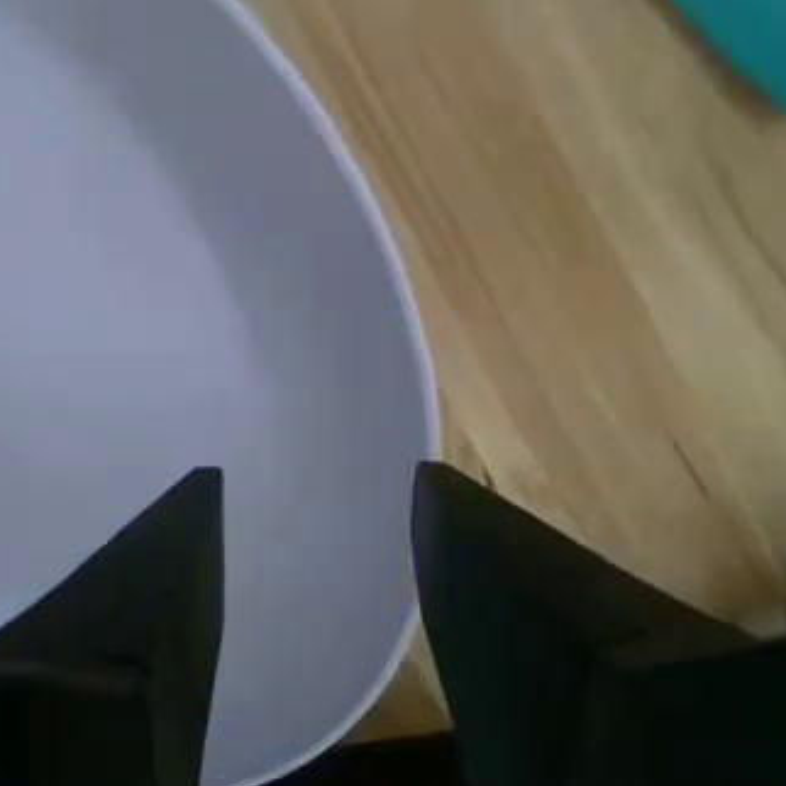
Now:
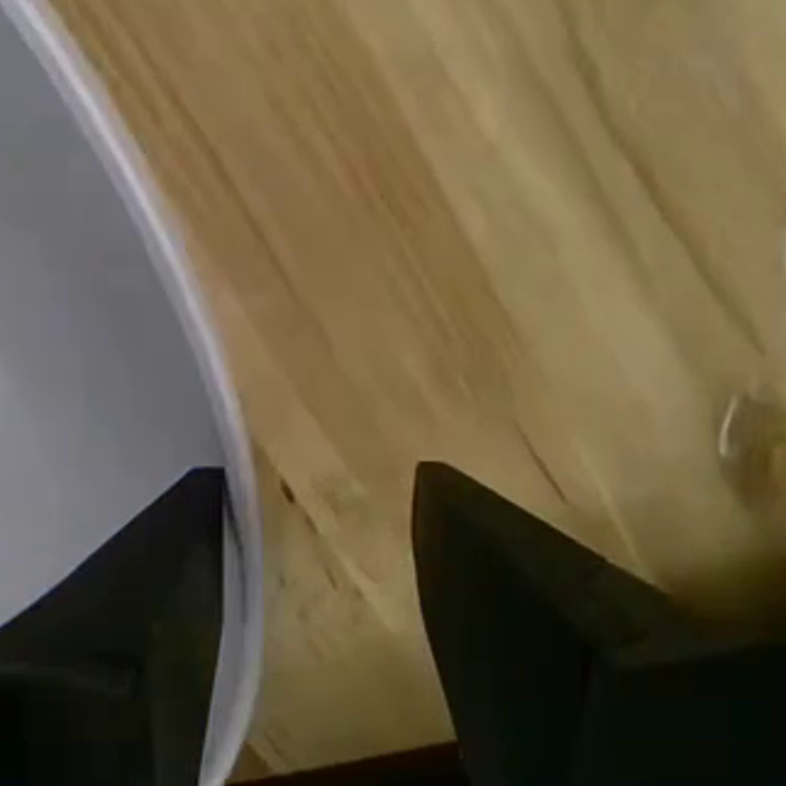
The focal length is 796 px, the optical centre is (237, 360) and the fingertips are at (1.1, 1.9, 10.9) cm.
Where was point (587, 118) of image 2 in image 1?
[725, 218]
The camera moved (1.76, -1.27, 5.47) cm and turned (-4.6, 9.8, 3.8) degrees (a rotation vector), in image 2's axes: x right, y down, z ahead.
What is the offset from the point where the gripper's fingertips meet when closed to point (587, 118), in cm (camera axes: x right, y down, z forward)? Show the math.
Same point in image 1: (725, 218)
Lens distortion: small, but the parallax is too slight for a reliable depth
Depth by eye ≈ 9.3 cm
Right of the camera = (x - centre x) * depth / focal length = (587 - 237) * 9.3 / 796 = 4.1 cm
Down from the camera = (y - centre y) * depth / focal length = (118 - 360) * 9.3 / 796 = -2.8 cm
Offset = (right, down, depth) - fingertips = (4.1, -2.8, 9.3) - (1.1, 1.9, 10.9) = (3.0, -4.7, -1.6) cm
Between the fingers? no
